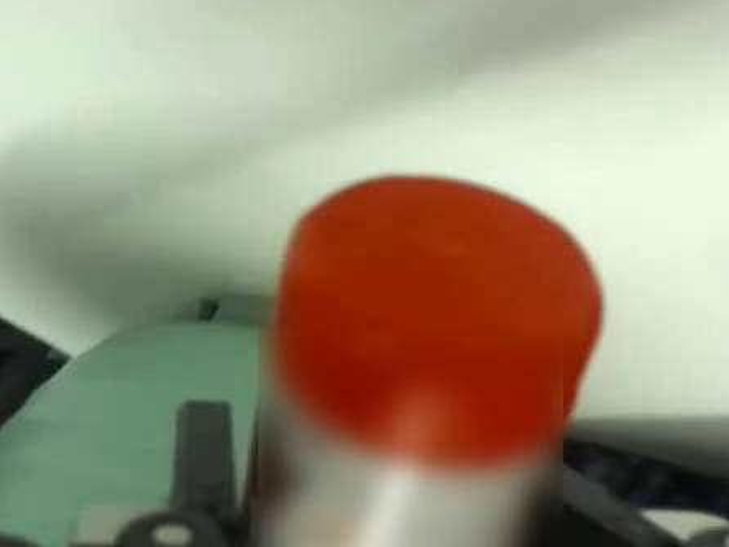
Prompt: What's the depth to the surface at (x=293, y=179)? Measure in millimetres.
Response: 245

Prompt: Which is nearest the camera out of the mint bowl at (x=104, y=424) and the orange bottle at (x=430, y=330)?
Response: orange bottle

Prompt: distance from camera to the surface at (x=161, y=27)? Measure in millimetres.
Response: 207

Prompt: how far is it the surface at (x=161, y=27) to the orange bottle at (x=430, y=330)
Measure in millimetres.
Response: 100

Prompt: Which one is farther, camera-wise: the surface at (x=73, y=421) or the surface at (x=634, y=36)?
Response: surface at (x=73, y=421)

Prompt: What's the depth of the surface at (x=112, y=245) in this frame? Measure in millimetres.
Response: 304

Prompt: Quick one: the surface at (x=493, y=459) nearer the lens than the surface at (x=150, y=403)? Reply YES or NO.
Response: YES

